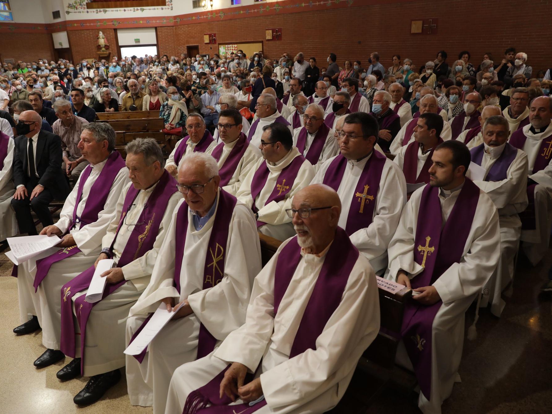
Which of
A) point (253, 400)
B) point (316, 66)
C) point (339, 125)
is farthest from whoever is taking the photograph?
point (316, 66)

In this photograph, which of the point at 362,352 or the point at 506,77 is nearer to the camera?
the point at 362,352

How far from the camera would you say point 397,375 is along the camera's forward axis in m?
2.76

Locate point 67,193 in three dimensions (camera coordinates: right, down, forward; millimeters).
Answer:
(-2684, -180, 5340)

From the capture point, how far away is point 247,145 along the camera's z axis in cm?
496

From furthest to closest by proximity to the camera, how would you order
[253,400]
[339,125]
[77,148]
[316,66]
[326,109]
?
[316,66] → [326,109] → [77,148] → [339,125] → [253,400]

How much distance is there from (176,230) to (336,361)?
142cm

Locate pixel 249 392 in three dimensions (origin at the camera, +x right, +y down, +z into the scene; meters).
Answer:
(-0.13, 0.89, 1.99)

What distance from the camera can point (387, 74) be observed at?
14026 millimetres

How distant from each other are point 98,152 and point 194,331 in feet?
7.01

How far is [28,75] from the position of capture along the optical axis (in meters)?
16.9

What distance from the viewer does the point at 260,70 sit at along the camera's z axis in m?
16.1

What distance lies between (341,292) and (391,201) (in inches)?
59.5

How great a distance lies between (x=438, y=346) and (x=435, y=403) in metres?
0.35

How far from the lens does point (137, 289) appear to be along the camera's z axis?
312 cm

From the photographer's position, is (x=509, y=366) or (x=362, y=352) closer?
(x=362, y=352)

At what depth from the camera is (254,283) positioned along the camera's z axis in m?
2.34

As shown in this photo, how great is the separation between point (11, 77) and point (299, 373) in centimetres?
2241

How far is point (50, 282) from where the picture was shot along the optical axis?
11.2 feet

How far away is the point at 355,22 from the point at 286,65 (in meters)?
3.15

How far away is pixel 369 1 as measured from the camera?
15213 millimetres

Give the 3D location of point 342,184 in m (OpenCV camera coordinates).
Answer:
(0.59, -0.20, 3.67)

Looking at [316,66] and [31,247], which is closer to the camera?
[31,247]
